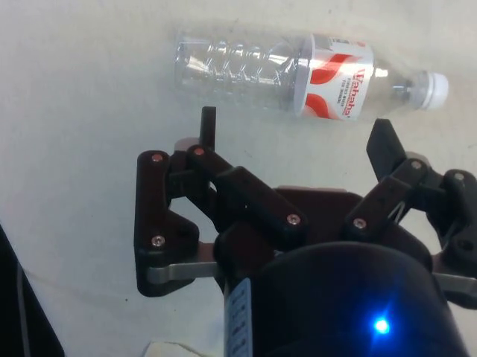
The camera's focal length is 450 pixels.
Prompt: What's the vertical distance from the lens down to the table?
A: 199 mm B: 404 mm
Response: B: 404 mm

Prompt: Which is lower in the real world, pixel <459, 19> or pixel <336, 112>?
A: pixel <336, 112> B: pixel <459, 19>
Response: B: pixel <459, 19>

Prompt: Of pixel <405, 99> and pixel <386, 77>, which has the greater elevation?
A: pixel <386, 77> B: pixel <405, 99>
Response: A: pixel <386, 77>

